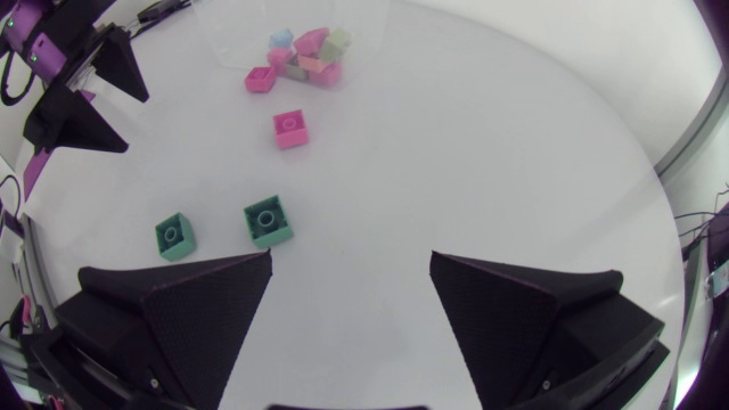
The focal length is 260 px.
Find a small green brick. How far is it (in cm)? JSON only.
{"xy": [337, 41], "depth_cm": 24.8}
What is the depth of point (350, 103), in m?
0.292
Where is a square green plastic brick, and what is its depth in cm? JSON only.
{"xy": [269, 229], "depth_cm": 19.3}
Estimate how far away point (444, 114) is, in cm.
28.7
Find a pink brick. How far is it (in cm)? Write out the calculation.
Pixel: (292, 134)
Endpoints: (276, 133), (304, 126)
Span in pixels = √((304 - 276)² + (133 - 126)²) = 29 px
Actual span ≈ 2.9 cm
Depth = focal length × actual span / span in pixels = 260 × 2.9 / 29 = 26.0 cm
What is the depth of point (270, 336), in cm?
16.4
